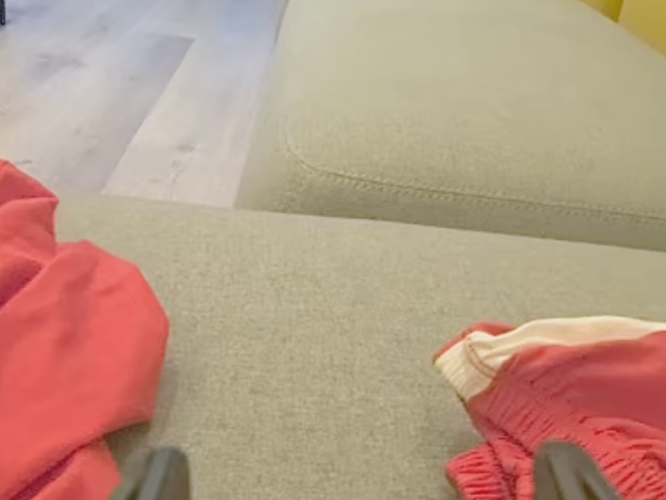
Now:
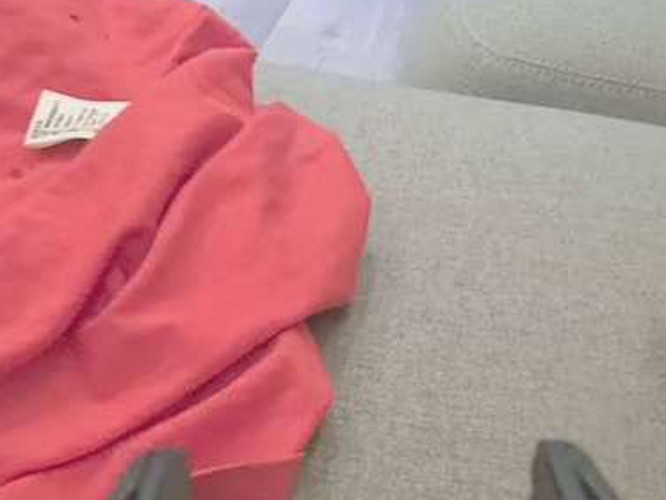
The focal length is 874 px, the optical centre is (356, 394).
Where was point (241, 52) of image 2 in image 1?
[40, 201]
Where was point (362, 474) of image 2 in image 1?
out of view
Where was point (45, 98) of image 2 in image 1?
out of view
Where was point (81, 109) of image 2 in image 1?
out of view
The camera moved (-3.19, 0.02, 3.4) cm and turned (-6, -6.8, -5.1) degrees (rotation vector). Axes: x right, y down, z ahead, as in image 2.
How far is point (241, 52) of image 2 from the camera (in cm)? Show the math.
Same point in image 1: (40, 201)
Lens distortion: small
Corrected for the turn = (40, 201) rotated by (6, 6.8, 5.1) degrees = (167, 88)
Shift in x = 167 - 241 = -74 px
Pixels from centre = 167 - 356 = -189 px
Depth = (focal length · move right - pixels from centre · move ahead) / shift = (874 · (-3.19) - (-189) · 3.4) / (-74) = (-2788.06 - (-642.6)) / (-74) = -2145.46 / (-74) = 29.0 cm
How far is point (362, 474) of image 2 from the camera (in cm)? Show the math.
Same point in image 1: out of view, so can't triangulate
Depth ≈ 22.6 cm
